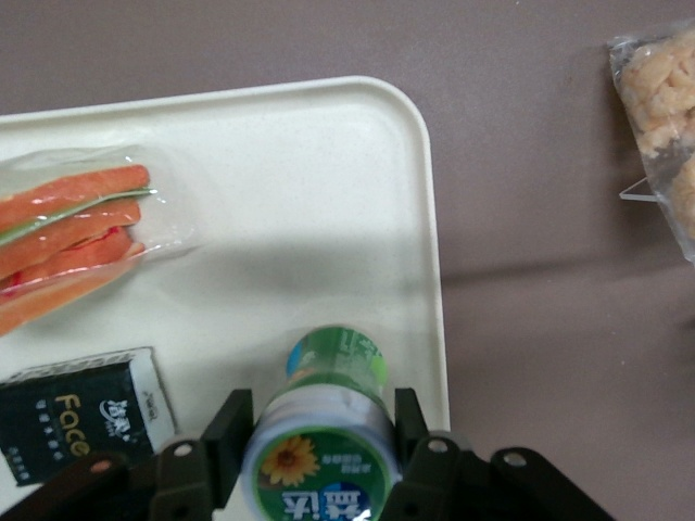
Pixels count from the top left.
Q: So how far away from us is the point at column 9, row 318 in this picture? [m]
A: In camera coordinates, the point at column 9, row 318 has a depth of 0.150 meters.
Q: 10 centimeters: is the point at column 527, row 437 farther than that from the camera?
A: yes
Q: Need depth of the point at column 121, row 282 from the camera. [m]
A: The depth of the point at column 121, row 282 is 0.214 meters.
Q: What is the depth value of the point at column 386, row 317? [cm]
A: Relative to the camera, the point at column 386, row 317 sits at a depth of 21.9 centimeters.
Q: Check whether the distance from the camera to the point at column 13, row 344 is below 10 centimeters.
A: no
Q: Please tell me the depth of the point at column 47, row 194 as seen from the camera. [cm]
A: The distance from the camera to the point at column 47, row 194 is 15.8 centimeters.
